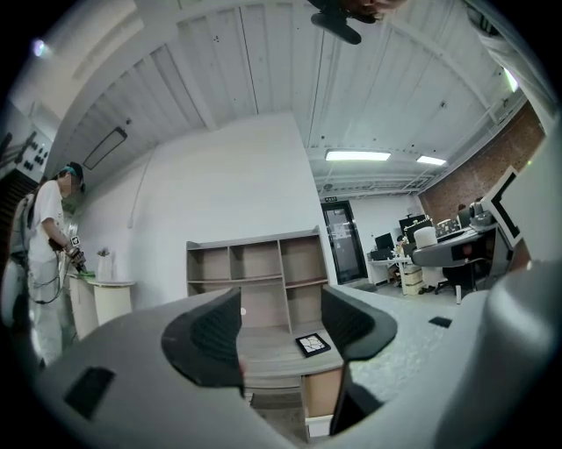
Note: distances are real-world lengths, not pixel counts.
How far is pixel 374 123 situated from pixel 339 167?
3.722ft

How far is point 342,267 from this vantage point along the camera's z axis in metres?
3.37

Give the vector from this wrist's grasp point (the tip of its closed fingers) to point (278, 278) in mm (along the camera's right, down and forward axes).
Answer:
(-30, 302, 713)

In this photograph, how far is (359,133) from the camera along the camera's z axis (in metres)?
1.76

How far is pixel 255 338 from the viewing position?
0.57m

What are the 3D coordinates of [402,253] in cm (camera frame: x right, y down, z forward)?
(243.7, 61.2, 211.3)

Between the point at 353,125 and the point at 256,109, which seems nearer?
the point at 256,109

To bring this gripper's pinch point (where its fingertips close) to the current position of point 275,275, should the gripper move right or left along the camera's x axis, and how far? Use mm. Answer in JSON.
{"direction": "left", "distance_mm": 47}

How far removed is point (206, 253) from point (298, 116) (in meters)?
1.91

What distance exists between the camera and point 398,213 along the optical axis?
3.61 meters

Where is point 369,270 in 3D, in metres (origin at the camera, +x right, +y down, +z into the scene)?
(2.419, 1.305, 3.200)

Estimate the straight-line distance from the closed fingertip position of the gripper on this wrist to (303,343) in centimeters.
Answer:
63.2

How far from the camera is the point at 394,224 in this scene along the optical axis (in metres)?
3.52

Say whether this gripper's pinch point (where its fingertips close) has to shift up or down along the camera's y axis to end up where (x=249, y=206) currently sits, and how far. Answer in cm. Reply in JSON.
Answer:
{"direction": "up", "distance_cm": 18.3}

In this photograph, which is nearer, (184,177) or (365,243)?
(184,177)

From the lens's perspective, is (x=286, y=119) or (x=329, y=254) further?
(x=286, y=119)

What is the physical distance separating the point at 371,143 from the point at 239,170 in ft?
7.94

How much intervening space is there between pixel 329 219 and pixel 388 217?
2.02 meters

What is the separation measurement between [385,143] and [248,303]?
3.24 meters

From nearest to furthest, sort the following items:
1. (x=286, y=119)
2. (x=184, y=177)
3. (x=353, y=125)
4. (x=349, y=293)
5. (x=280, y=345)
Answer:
(x=349, y=293) → (x=280, y=345) → (x=184, y=177) → (x=286, y=119) → (x=353, y=125)

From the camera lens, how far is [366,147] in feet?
6.79

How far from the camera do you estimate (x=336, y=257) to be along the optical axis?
3449mm

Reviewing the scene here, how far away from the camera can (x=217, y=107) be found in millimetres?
1174

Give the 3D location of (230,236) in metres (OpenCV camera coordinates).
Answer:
(-0.369, 0.090, 0.911)

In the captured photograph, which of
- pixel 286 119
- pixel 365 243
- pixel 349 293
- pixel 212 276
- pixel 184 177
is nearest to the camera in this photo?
pixel 349 293

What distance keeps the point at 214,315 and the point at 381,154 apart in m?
2.60

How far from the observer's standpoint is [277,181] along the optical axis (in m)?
1.03
